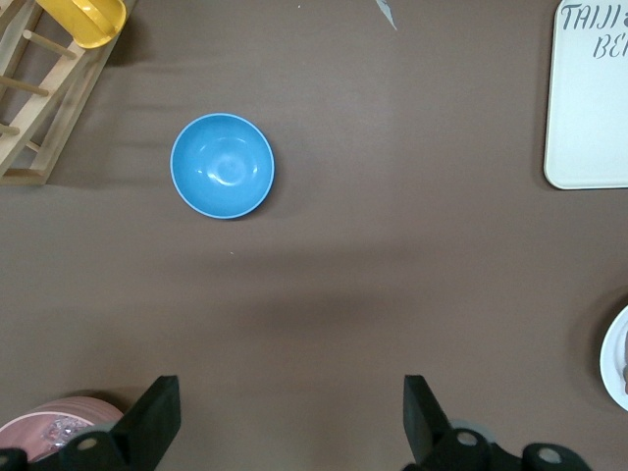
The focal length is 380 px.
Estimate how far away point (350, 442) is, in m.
0.621
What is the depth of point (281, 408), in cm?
61.1
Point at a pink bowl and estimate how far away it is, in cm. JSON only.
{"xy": [23, 432], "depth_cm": 58.1}
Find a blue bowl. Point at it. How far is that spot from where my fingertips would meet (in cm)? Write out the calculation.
Where the fingertips would meet: pixel (293, 383), depth ≈ 16.4 cm
Blue bowl: pixel (221, 157), depth ≈ 53.3 cm
Ahead = object depth - fingertip depth = 53.3 - 16.4 = 36.9 cm
Right of the fingertips ≈ -12.4 cm
Down from the fingertips ≈ -17.8 cm
Total distance = sqrt(ahead^2 + right^2 + down^2) = sqrt(36.9^2 + (-12.4)^2 + (-17.8)^2) = 42.8 cm
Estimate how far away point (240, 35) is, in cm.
51.5
